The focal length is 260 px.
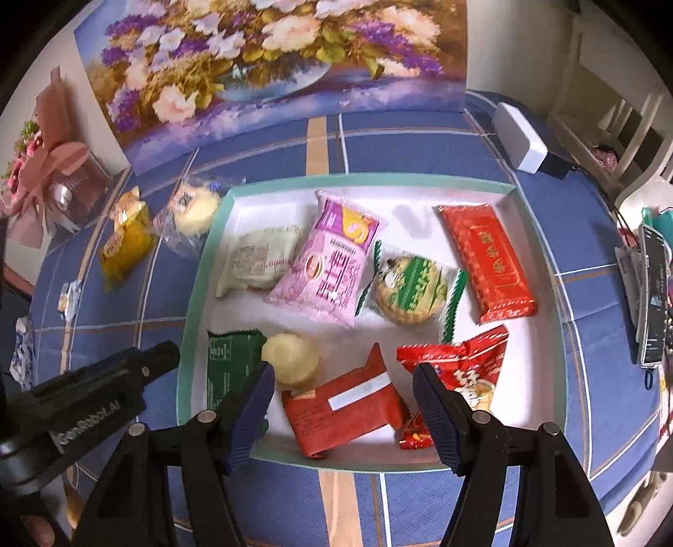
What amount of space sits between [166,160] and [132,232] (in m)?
0.206

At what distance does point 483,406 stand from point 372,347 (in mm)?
85

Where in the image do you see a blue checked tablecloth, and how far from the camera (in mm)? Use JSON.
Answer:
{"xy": [420, 142], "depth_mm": 270}

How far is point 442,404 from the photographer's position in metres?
0.080

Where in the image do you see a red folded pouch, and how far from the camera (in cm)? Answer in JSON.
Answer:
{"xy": [345, 414], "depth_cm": 15.0}

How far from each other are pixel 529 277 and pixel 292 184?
0.234m

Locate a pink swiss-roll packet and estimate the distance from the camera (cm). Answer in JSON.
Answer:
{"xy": [332, 269], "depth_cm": 17.3}

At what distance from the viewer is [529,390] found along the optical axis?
0.157 m

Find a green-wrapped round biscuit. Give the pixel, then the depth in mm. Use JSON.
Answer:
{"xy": [410, 288], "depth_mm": 177}

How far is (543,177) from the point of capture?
235mm

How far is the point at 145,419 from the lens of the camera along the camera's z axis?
0.602 ft

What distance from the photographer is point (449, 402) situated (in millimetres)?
81

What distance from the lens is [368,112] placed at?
30.7 cm

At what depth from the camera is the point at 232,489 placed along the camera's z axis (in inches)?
6.16

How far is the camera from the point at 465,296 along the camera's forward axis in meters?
0.192

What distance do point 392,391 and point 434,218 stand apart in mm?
159

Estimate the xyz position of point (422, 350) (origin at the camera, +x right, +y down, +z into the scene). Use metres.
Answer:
(0.047, 0.031, 0.140)

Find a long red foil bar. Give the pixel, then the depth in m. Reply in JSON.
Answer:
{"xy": [488, 262], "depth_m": 0.188}

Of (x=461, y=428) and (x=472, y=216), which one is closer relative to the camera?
(x=461, y=428)

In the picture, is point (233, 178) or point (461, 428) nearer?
point (461, 428)

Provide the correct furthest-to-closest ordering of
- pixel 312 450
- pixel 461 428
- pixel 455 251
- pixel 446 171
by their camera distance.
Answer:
pixel 446 171, pixel 455 251, pixel 312 450, pixel 461 428

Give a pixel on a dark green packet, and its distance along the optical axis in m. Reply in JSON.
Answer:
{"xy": [227, 366], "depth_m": 0.168}

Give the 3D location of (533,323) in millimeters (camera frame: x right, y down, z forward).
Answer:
(164, 23, 175)
